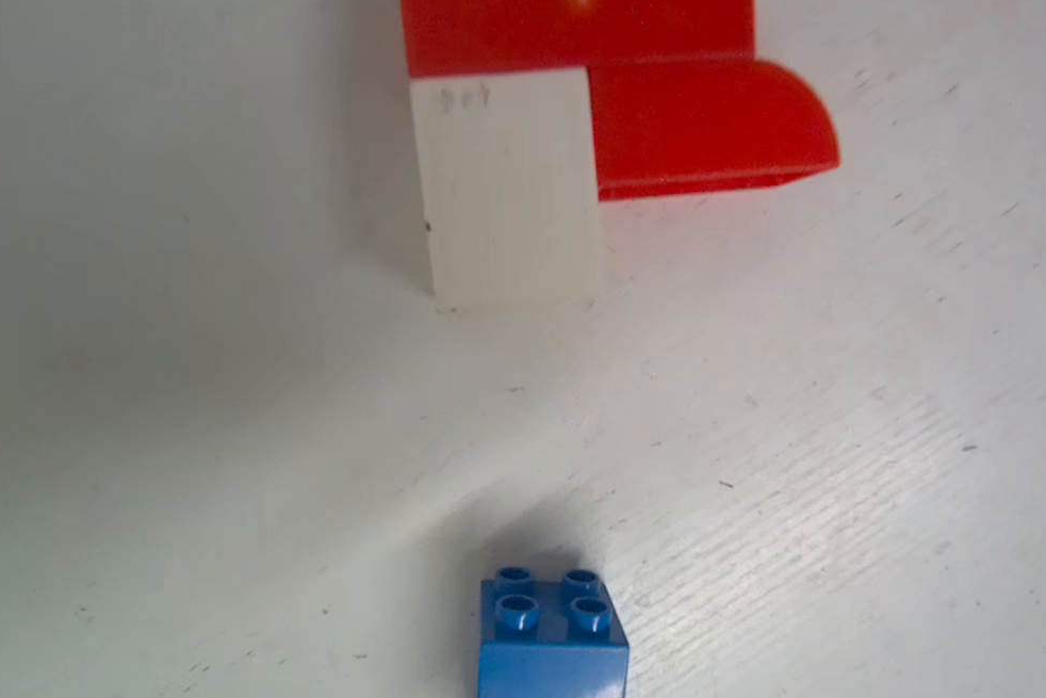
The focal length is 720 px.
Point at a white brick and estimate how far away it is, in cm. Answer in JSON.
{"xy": [505, 191], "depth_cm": 13.2}
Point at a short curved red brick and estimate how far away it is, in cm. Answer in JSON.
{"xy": [707, 132], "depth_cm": 13.5}
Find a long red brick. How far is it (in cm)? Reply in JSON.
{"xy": [574, 4], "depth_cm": 12.8}
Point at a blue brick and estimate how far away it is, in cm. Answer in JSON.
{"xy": [548, 697], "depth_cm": 14.9}
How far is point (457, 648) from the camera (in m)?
0.18
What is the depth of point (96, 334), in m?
0.16
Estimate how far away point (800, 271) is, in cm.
17.4
